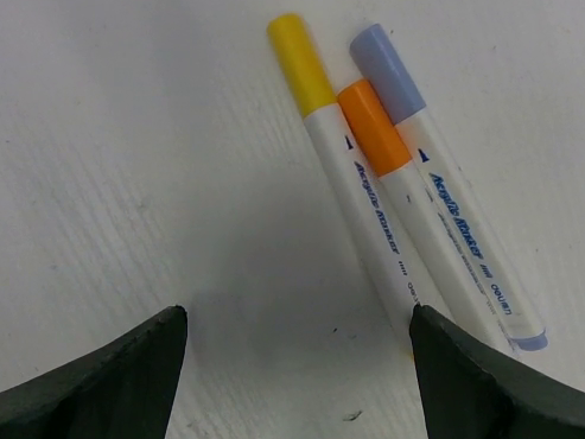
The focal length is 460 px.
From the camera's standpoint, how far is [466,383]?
9.2 cm

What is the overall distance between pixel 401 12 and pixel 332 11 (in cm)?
2.3

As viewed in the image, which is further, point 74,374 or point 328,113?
point 328,113

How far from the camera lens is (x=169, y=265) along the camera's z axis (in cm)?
15.9

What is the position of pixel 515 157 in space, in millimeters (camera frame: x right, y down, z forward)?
(78, -22, 156)

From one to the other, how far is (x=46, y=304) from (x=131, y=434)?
7.5cm

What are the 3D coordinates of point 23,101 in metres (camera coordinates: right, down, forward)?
(-0.086, -0.038, 0.157)

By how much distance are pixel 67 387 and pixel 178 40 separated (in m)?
0.11

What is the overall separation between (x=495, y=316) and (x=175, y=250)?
0.363 ft

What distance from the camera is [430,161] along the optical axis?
14.8 centimetres

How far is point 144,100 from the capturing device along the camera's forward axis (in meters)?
0.16

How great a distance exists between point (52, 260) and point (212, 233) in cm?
5.4

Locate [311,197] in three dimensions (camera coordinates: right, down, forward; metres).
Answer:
(0.007, -0.007, 0.157)

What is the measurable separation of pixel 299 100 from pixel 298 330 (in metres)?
0.08

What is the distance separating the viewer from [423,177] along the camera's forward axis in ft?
0.49

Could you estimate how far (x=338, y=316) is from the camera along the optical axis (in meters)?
0.16

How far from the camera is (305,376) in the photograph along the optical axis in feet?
0.53

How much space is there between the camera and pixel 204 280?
159mm

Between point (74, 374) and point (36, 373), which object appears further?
point (36, 373)

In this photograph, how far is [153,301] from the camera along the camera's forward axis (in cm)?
15.9

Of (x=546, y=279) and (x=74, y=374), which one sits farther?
(x=546, y=279)
